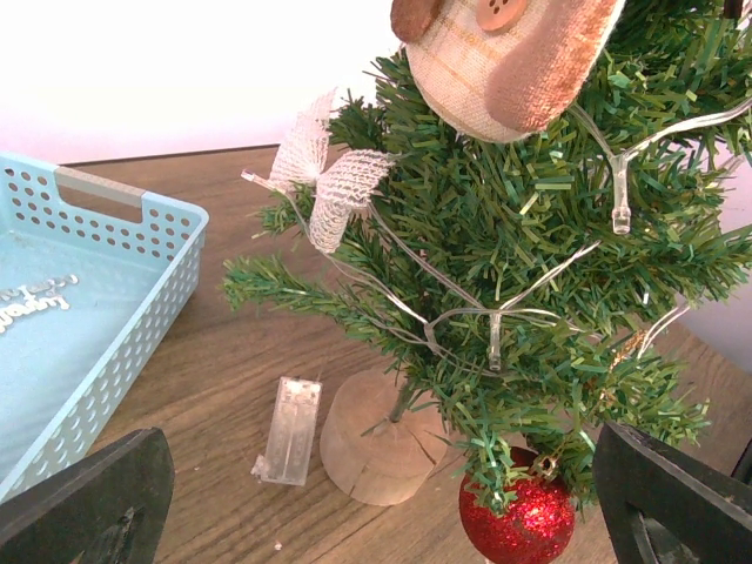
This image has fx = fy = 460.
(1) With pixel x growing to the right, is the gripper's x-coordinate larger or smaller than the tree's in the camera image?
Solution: smaller
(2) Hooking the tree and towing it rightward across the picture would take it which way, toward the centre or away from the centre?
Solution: away from the centre
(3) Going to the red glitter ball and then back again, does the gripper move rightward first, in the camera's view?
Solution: yes
